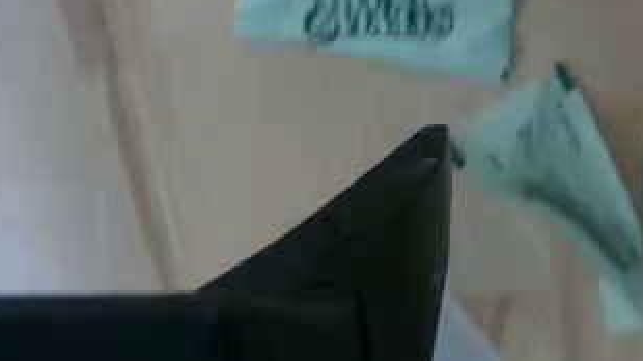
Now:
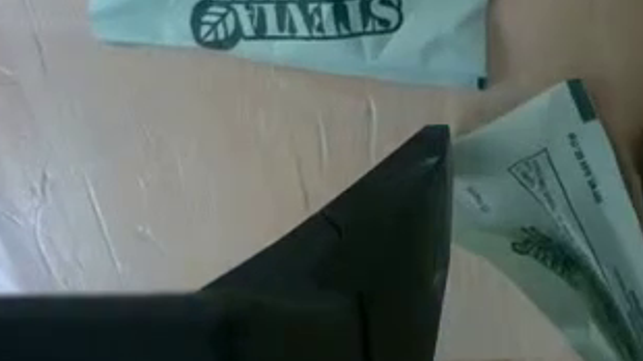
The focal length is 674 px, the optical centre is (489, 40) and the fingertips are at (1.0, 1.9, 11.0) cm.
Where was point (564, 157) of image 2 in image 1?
[555, 122]
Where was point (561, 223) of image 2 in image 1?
[556, 172]
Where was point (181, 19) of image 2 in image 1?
[297, 21]
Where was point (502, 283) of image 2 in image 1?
[510, 226]
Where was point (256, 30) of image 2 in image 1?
[350, 30]
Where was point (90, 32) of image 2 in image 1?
[230, 29]
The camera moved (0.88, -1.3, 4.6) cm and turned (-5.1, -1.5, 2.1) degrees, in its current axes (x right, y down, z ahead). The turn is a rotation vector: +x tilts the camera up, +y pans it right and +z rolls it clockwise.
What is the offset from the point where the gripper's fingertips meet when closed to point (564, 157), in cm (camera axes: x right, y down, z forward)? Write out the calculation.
In image 1: (555, 122)
Lens distortion: small
With the camera's turn undone = (555, 122) rotated by (5.1, 1.5, -2.1) degrees = (574, 59)
Parallax in y = 59 - 157 = -98 px
Pixels from centre = 59 - 40 = 19 px
Depth = (focal length * move down - pixels from centre * move ahead) / parallax = (674 * (-1.3) - 19 * 4.6) / (-98) = (-876.2 - 87.4) / (-98) = -963.6 / (-98) = 9.8 cm
Right of the camera = (x - centre x) * depth / focal length = (564 - 489) * 9.8 / 674 = 1.1 cm
Down from the camera = (y - centre y) * depth / focal length = (157 - 40) * 9.8 / 674 = 1.7 cm
Offset = (right, down, depth) - fingertips = (1.1, 1.7, 9.8) - (1.0, 1.9, 11.0) = (0.1, -0.2, -1.2) cm
Is that point where the fingertips would close? yes
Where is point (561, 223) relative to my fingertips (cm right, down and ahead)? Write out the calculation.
In image 1: (556, 172)
Lens distortion: small
With the camera's turn undone = (556, 172) rotated by (5.1, 1.5, -2.1) degrees = (577, 108)
Parallax in y = 108 - 223 = -115 px
Pixels from centre = 108 - 40 = 68 px
Depth = (focal length * move down - pixels from centre * move ahead) / parallax = (674 * (-1.3) - 68 * 4.6) / (-115) = (-876.2 - 312.8) / (-115) = -1189 / (-115) = 10.3 cm
Right of the camera = (x - centre x) * depth / focal length = (561 - 489) * 10.3 / 674 = 1.1 cm
Down from the camera = (y - centre y) * depth / focal length = (223 - 40) * 10.3 / 674 = 2.8 cm
Offset = (right, down, depth) - fingertips = (1.1, 2.8, 10.3) - (1.0, 1.9, 11.0) = (0.1, 0.9, -0.7) cm
Is that point where the fingertips would close? yes
